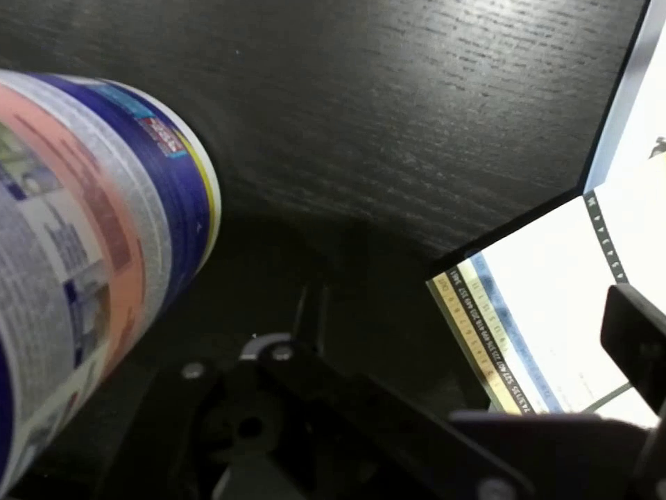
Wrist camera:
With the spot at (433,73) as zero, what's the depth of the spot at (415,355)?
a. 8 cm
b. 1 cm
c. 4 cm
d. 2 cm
c. 4 cm
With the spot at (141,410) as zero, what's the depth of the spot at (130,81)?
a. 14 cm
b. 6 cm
a. 14 cm
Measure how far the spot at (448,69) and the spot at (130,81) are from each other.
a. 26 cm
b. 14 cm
b. 14 cm
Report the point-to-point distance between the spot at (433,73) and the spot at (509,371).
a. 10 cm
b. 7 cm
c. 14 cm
c. 14 cm
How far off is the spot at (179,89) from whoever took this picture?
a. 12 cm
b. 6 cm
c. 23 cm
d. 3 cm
c. 23 cm
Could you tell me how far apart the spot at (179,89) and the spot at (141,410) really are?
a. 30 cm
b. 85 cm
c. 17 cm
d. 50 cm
c. 17 cm
